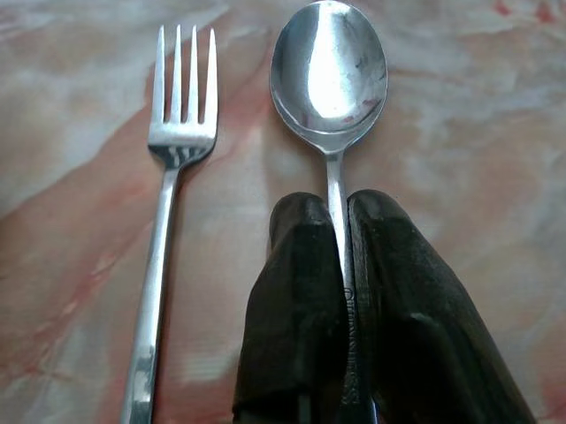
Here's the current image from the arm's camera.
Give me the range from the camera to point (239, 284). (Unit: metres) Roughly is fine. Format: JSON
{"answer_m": 0.10}
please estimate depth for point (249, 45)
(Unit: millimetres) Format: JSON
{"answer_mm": 143}
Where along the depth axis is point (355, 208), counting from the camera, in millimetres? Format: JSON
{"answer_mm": 100}
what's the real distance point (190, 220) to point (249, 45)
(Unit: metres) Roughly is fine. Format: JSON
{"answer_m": 0.08}
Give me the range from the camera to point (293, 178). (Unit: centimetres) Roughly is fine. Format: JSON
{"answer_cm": 12}
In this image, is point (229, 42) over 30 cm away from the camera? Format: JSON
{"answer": false}
